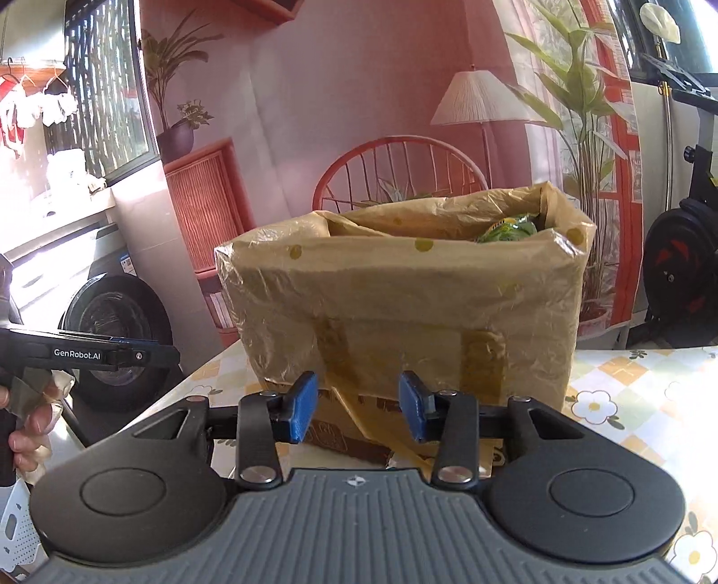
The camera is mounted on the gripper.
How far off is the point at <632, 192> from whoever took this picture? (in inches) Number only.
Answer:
24.7
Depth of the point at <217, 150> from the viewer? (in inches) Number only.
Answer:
24.9
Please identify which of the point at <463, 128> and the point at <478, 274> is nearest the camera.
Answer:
point at <478, 274>
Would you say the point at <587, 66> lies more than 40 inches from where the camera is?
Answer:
Nope.
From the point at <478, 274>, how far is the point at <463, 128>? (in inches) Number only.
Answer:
22.8
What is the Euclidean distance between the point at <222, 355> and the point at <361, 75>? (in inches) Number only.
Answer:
24.2
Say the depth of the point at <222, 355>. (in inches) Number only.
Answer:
23.0
